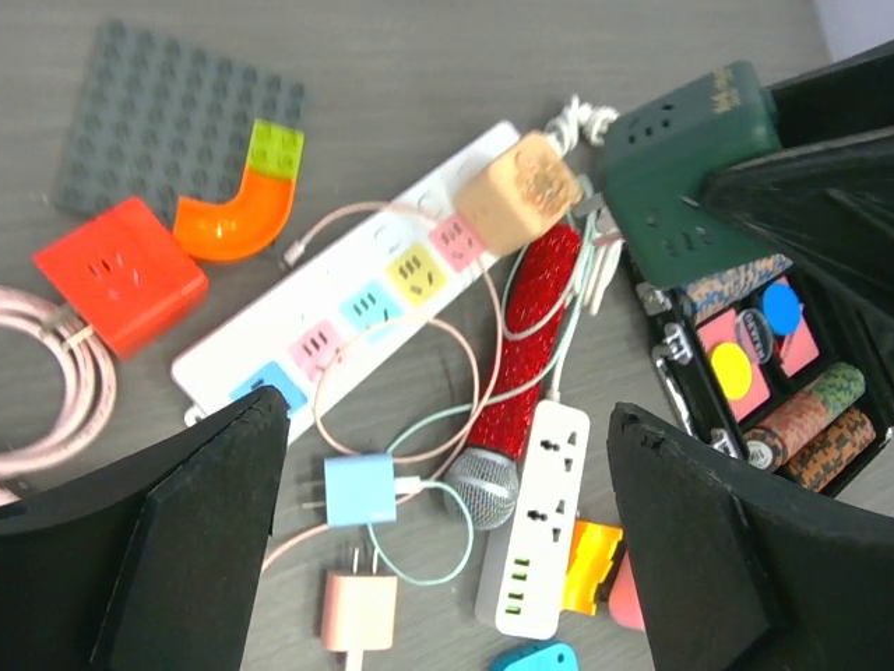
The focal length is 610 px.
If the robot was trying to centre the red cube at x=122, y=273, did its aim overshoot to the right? yes
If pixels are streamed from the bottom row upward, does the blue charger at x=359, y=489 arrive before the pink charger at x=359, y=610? no
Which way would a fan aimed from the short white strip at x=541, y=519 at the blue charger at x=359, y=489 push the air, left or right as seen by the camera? left
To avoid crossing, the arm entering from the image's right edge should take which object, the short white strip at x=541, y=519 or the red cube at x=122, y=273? the short white strip
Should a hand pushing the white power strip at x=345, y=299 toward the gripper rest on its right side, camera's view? no
